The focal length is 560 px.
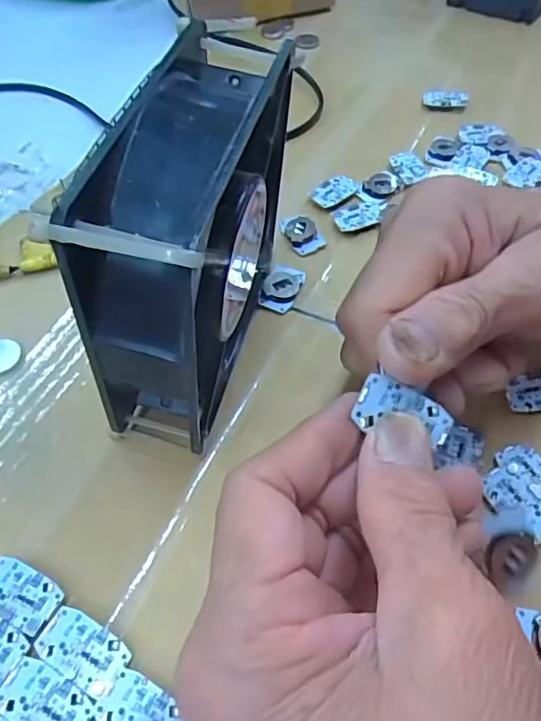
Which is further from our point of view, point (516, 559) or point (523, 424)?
point (523, 424)

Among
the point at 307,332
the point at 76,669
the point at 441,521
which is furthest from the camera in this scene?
the point at 307,332

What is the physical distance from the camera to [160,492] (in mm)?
230

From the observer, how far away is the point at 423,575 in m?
0.120

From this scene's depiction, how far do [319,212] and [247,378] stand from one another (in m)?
0.115

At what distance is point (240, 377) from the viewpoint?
26.0 centimetres

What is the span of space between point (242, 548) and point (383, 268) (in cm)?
9.9

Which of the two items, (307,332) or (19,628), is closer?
(19,628)

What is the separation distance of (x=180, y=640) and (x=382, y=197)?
253 mm

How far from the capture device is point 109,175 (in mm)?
161

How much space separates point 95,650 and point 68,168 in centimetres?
27.7

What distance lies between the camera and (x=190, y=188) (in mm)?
161

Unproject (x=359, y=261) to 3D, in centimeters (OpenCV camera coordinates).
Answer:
(4.8, -5.3, 30.0)

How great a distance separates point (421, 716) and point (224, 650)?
3.9cm

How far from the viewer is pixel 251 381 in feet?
0.850

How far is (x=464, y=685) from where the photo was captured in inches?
4.10

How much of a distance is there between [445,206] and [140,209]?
0.311 feet

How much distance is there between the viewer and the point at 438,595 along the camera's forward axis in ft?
0.378

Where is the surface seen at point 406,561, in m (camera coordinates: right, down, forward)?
(0.030, 0.045, 0.125)

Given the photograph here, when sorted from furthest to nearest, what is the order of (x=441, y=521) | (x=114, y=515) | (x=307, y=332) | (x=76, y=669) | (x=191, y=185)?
(x=307, y=332), (x=114, y=515), (x=76, y=669), (x=191, y=185), (x=441, y=521)

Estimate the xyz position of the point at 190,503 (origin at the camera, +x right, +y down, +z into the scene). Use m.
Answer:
(-0.032, 0.057, 0.224)

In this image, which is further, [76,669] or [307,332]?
[307,332]

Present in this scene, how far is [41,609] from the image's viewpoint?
19.6 cm
